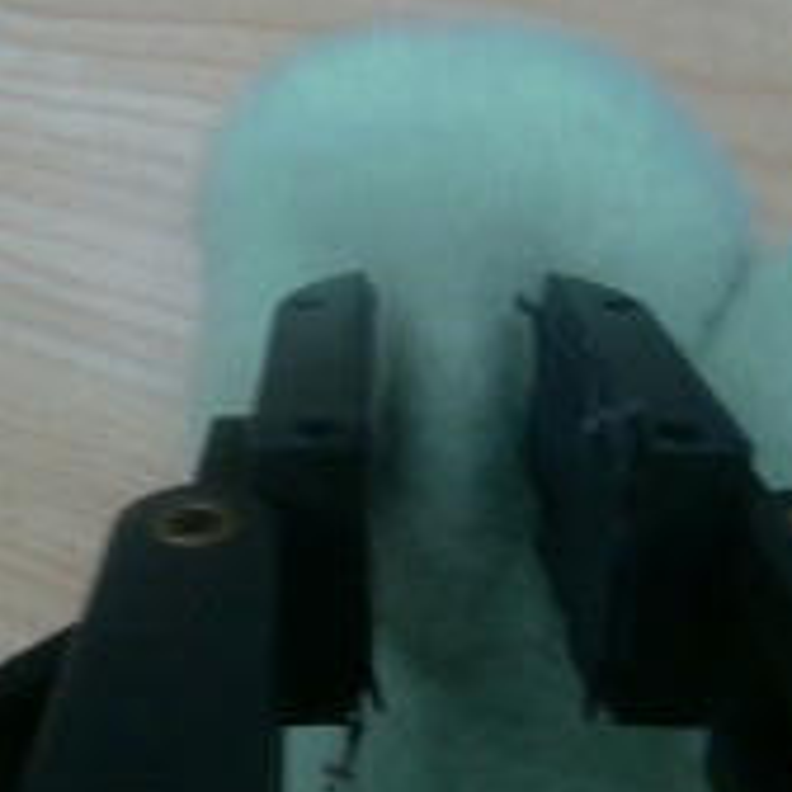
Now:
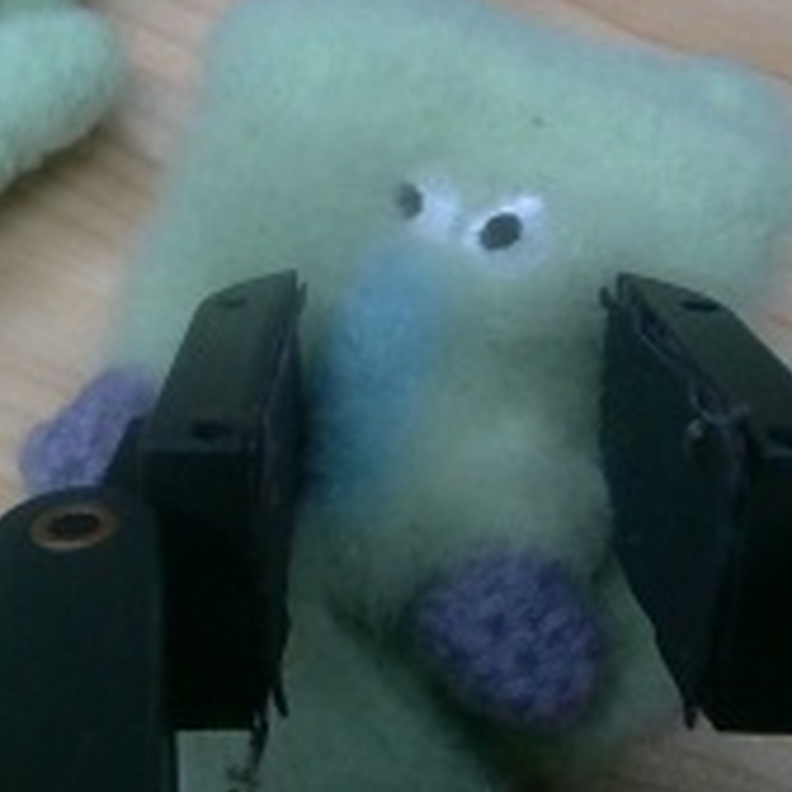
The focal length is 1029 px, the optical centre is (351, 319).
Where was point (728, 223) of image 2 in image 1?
moved
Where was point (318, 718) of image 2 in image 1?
moved
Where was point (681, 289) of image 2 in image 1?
on the gripper
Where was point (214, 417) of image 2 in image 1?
on the gripper
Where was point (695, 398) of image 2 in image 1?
on the gripper
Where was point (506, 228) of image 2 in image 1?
out of view
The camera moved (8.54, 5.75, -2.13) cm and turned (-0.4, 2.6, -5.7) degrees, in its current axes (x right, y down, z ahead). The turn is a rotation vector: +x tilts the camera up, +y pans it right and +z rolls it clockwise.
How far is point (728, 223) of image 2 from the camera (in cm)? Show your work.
Same point in image 1: it moved, so can't triangulate
Estimated depth ≈ 9.2 cm
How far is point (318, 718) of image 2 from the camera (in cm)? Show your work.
Same point in image 1: it moved, so can't triangulate
Estimated depth ≈ 8.4 cm
